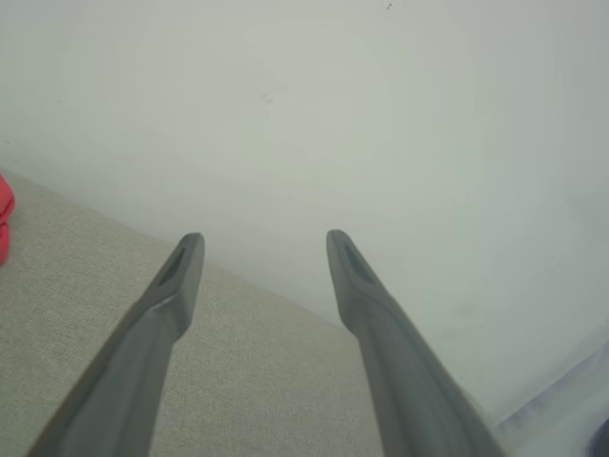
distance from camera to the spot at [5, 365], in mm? 194 millimeters
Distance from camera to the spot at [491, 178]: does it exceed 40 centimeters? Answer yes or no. Yes
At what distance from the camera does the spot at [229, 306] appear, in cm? 40.5 centimeters
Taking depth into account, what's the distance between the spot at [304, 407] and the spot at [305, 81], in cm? 50.6 centimeters
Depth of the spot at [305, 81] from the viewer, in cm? 55.1 centimeters
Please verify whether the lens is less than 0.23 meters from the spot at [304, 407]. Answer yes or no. No
